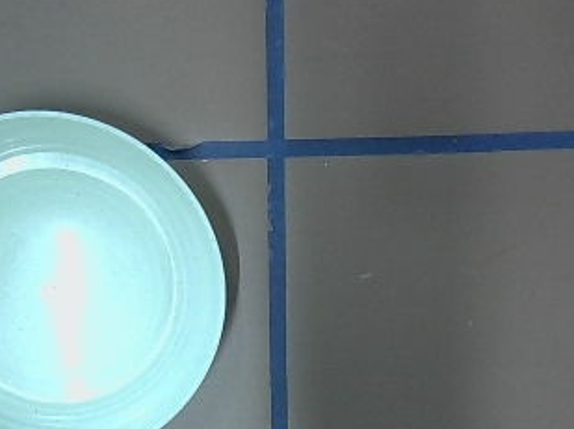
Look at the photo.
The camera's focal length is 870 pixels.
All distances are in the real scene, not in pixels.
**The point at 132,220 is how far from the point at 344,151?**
4.9 inches

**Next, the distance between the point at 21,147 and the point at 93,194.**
1.8 inches

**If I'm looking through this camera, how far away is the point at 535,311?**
19.8 inches

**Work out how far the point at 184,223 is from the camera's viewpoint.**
18.8 inches

